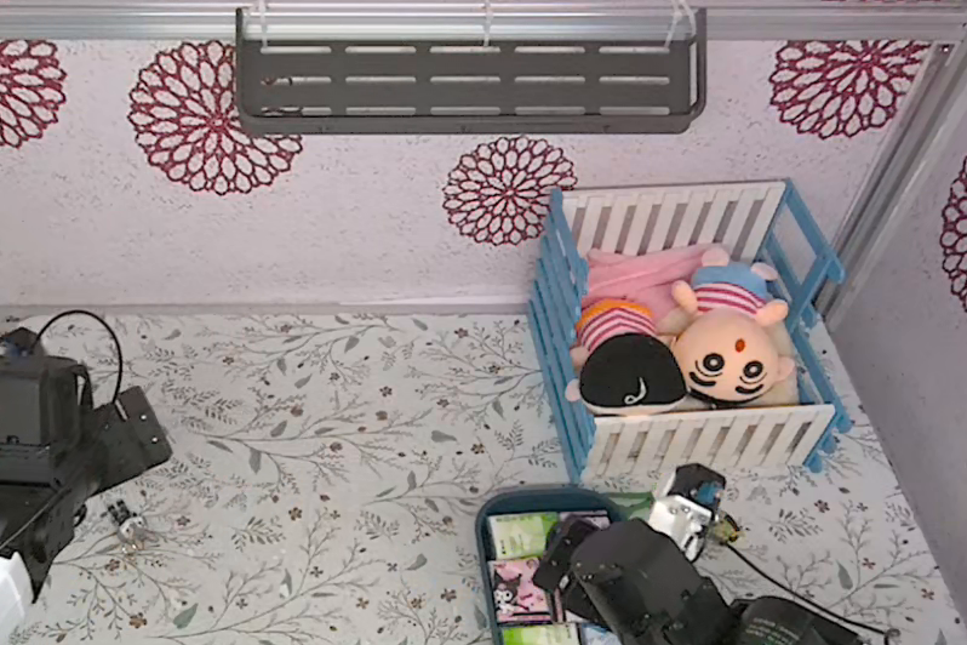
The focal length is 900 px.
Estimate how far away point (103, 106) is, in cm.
104.5
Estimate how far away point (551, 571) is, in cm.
72.3
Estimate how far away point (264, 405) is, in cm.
114.1
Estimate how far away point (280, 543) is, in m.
1.014
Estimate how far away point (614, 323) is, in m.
1.049
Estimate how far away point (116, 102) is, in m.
1.046
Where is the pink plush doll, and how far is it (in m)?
(624, 366), 1.030 m
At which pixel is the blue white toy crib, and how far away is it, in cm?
(583, 220), 109.8 cm
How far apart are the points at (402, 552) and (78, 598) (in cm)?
35.6
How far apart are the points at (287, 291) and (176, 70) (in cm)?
34.9
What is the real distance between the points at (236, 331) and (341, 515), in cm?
32.7
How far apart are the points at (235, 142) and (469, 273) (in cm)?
36.7
